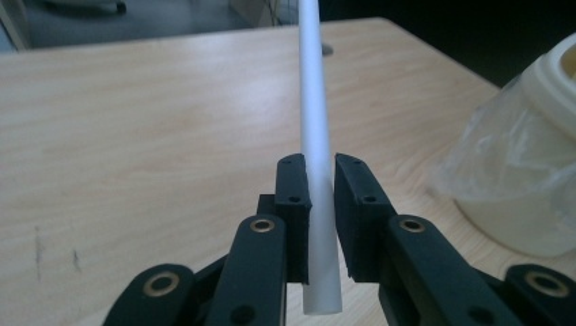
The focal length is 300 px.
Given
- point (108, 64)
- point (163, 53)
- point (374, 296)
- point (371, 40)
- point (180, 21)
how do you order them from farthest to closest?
point (180, 21) > point (371, 40) > point (163, 53) > point (108, 64) > point (374, 296)

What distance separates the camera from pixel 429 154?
0.356 m

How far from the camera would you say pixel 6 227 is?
0.696 feet

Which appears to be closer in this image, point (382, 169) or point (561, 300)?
point (561, 300)

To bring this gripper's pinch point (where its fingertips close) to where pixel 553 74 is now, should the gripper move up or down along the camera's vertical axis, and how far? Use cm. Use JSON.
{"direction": "up", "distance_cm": 7.4}

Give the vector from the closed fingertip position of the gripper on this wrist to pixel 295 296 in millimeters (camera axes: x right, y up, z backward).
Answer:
(-4, -91, -103)

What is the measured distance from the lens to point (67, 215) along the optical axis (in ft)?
0.742

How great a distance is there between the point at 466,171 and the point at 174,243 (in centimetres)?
26.1

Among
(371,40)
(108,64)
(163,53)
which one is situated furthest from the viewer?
(371,40)

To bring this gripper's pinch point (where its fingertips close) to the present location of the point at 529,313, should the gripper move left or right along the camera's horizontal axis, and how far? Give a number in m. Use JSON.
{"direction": "right", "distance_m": 0.033}

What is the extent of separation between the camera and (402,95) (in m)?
0.438

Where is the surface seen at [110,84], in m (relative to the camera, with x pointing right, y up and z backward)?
(-0.205, 0.091, -0.339)

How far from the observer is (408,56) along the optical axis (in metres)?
0.535

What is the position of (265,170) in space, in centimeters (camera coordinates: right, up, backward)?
(-2.3, -0.7, -29.3)

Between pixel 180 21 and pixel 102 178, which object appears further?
pixel 180 21

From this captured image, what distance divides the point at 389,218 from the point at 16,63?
444 mm

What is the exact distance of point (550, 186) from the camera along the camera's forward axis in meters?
0.218

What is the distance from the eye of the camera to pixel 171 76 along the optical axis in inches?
14.58

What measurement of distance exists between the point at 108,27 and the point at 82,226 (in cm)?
169.0

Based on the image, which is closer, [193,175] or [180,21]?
[193,175]

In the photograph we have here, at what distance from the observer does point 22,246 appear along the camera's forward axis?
20.5 centimetres

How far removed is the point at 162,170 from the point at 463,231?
0.293 metres

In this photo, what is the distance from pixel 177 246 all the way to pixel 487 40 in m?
1.183

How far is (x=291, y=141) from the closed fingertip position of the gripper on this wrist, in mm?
216

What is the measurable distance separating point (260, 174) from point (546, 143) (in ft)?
0.758

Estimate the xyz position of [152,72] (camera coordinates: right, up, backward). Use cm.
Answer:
(-17.1, 11.4, -36.9)

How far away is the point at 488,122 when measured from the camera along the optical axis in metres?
0.267
